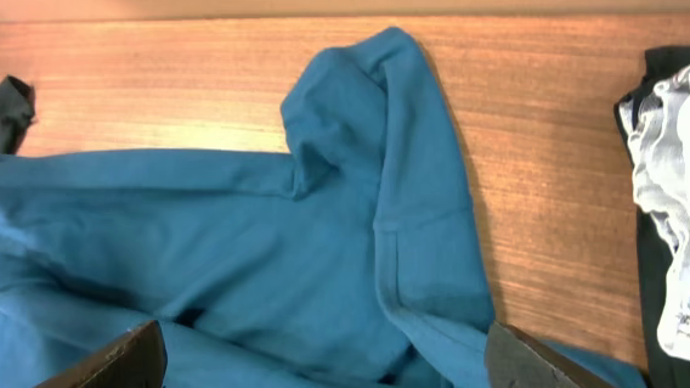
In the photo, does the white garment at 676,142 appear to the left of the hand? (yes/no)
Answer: No.
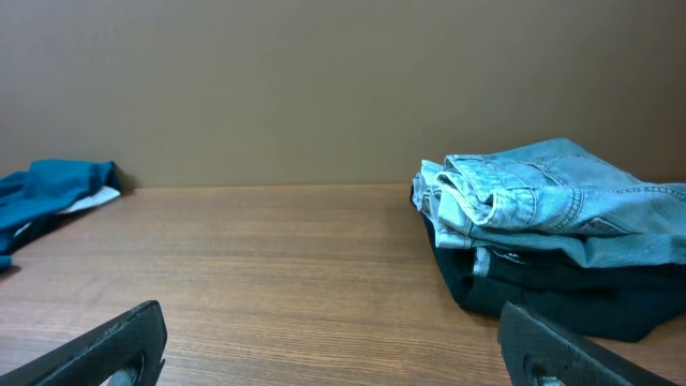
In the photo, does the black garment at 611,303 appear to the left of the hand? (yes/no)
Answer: No.
